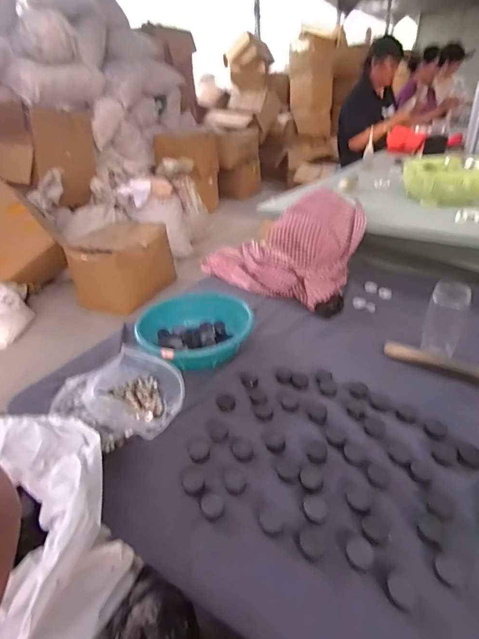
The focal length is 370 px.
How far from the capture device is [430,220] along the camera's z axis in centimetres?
100.6

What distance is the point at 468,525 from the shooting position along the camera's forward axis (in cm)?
48.6

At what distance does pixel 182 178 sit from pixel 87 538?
265.2 centimetres

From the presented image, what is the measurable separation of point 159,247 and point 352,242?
1.308 metres

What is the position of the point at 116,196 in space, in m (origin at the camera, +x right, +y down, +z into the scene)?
(-0.828, -0.831, 2.469)

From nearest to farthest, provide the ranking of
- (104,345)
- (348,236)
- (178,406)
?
(178,406) → (104,345) → (348,236)

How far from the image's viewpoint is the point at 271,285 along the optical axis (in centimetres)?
102.6

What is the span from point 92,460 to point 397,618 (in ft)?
1.414

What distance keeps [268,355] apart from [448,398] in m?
0.353

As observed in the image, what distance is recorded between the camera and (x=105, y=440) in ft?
2.038

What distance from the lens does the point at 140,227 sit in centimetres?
220.7

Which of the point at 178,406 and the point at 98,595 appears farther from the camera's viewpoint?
the point at 178,406

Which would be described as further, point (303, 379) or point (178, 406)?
point (303, 379)

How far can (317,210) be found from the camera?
104.4cm

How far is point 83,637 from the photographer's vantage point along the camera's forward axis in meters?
0.463

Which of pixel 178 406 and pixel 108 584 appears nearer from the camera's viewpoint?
pixel 108 584

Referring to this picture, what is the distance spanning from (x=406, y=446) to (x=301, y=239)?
63.4 centimetres

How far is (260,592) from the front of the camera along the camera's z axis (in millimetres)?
495

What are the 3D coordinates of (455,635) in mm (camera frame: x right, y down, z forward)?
(229, 334, 388)

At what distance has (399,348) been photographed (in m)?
0.773

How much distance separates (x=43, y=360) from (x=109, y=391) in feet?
4.437

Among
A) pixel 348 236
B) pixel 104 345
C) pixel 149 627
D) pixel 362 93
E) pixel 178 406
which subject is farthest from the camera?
pixel 362 93

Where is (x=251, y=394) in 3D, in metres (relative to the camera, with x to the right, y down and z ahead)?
(0.023, 0.148, 0.719)
